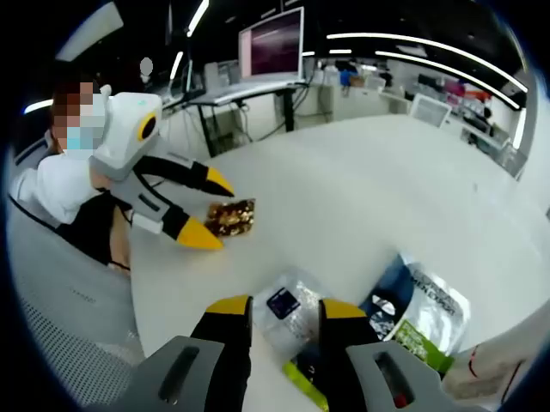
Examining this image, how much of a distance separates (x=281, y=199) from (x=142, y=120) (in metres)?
0.185

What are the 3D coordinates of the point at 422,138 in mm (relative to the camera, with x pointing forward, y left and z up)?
(434, -445, 249)

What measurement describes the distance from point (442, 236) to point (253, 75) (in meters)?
0.700

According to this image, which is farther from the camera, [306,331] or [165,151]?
[165,151]

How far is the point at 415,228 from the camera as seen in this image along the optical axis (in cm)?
18.0

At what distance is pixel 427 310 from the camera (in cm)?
10.7

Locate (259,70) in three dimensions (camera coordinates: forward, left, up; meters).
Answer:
(0.472, 0.092, 0.490)

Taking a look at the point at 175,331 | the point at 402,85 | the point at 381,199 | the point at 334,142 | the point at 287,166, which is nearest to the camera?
the point at 175,331

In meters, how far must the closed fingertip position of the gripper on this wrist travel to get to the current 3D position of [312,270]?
0.033

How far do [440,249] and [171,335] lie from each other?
0.957 ft

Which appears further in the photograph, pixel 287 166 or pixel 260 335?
pixel 287 166

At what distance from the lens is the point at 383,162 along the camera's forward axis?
0.988ft

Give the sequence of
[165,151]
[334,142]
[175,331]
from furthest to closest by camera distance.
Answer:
1. [334,142]
2. [165,151]
3. [175,331]

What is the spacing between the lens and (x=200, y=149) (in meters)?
1.495

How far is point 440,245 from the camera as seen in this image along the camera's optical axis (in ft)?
0.514

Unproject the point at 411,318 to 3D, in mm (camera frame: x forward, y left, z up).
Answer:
(106, -104, -87)

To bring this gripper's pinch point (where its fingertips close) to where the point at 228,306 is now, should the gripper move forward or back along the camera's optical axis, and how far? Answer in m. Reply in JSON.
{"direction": "back", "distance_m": 0.039}

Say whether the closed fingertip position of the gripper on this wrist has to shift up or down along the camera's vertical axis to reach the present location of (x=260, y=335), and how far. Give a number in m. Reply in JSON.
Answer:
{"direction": "down", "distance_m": 0.037}

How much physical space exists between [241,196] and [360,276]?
7.18 inches

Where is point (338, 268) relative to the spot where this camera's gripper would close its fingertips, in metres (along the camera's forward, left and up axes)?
(0.029, -0.036, 0.007)

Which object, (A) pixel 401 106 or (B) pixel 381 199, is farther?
(A) pixel 401 106

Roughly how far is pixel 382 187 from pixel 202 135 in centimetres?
163.4

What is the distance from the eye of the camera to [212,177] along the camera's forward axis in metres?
0.208

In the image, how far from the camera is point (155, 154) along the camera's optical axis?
157 millimetres

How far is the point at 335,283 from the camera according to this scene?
0.478 ft

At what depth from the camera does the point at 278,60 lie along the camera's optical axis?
0.395m

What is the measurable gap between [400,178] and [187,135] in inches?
66.05
